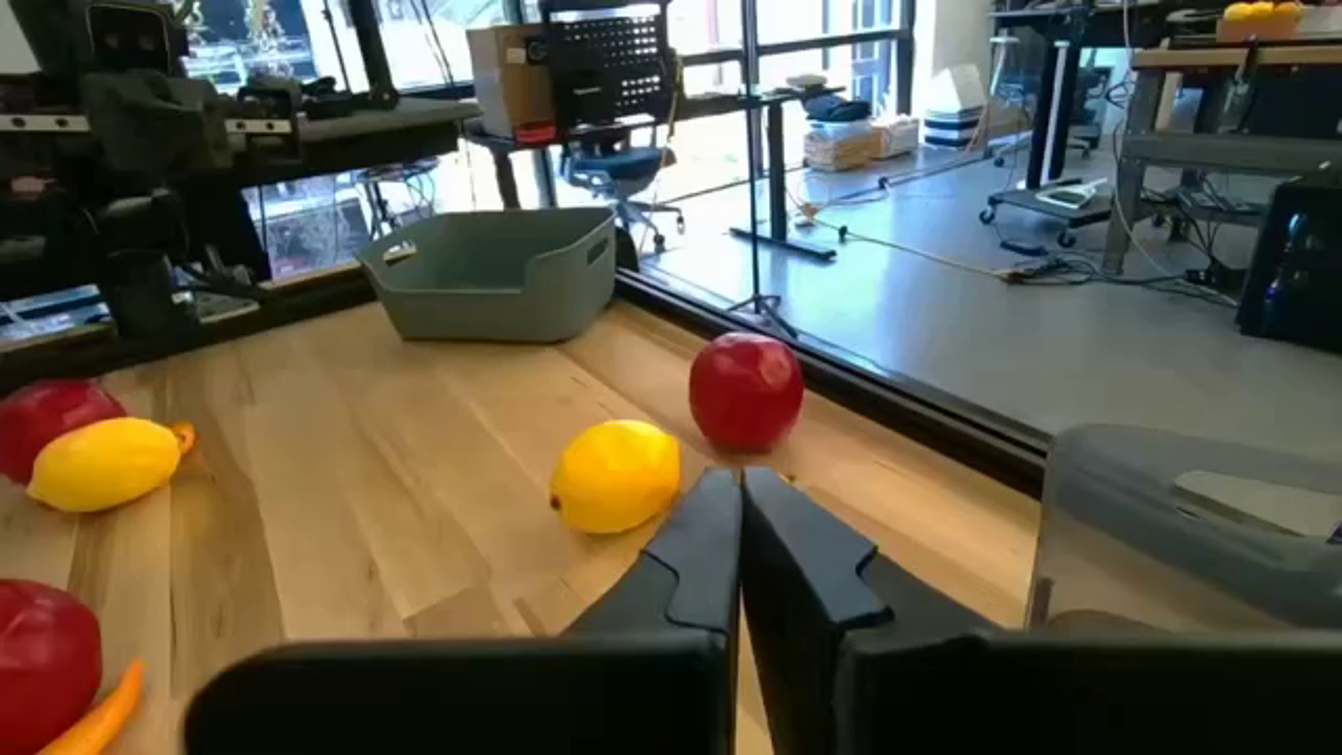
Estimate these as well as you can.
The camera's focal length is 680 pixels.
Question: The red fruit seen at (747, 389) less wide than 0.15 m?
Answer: Yes

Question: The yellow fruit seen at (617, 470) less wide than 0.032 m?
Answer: No

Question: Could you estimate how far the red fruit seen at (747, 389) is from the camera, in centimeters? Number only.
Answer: 36.8

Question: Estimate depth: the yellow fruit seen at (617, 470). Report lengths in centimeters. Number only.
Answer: 31.7

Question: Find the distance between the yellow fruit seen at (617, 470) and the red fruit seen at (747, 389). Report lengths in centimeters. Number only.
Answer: 9.0

